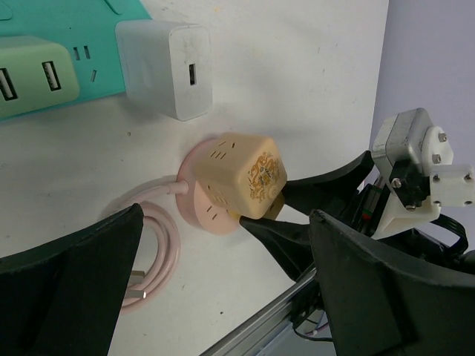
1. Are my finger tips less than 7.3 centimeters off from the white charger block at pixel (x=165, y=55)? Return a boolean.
false
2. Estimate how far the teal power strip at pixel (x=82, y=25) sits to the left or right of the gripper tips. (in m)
left: 0.086 meters
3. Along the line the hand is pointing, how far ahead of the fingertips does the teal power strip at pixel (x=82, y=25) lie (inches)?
3.7 inches
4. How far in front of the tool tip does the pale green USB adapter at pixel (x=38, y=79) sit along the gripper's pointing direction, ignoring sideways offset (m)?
0.031 meters
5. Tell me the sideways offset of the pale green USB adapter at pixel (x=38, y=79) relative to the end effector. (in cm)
left: 8.0 centimeters
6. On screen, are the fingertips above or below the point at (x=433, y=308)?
above
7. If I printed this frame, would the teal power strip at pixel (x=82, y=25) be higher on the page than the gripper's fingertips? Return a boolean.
true
